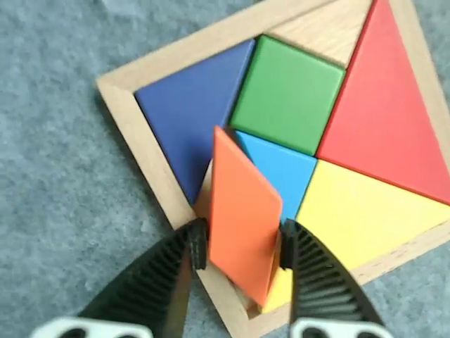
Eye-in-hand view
Input: In a copy of this image mirrored left-to-right, is the yellow triangle @ 361,216 to the right or left of the green square?
Output: left
Input: Measuring horizontal pixel position from the image's left edge, is the yellow triangle @ 361,216 nearer to that edge than the green square?
Output: no
Input: If you swept your eyes up from the bottom edge of the picture, which of the yellow triangle @ 361,216 or the green square would you come to first?
Output: the yellow triangle
